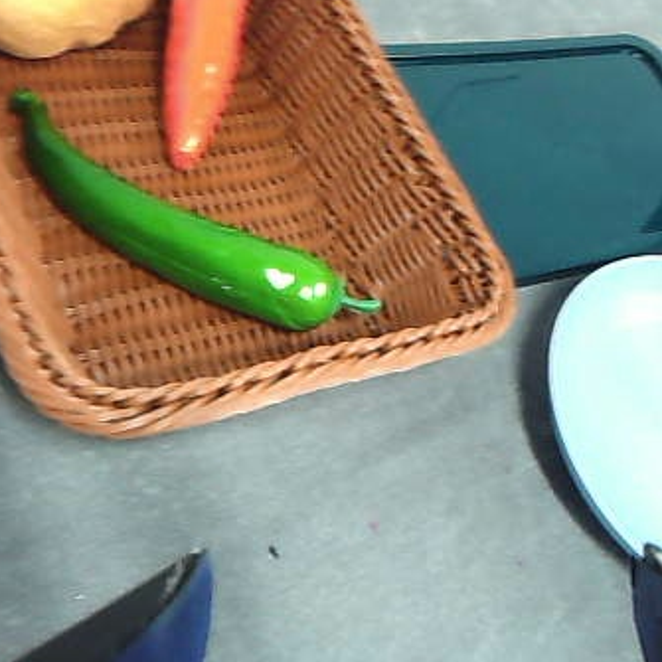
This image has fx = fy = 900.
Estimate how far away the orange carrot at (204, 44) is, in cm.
39.6
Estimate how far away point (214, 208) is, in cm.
40.0
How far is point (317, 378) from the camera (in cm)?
31.4
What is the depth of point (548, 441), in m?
0.421
